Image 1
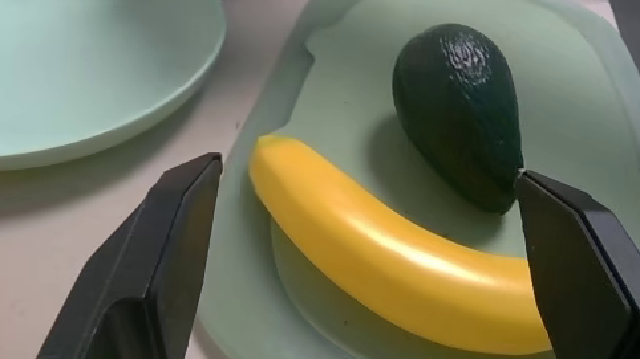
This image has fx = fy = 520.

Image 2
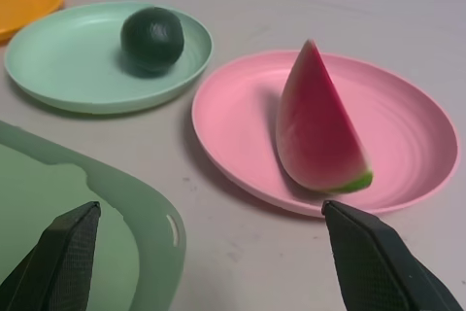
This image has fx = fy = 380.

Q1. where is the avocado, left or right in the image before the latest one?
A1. Right

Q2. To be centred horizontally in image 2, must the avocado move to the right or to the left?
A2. Right

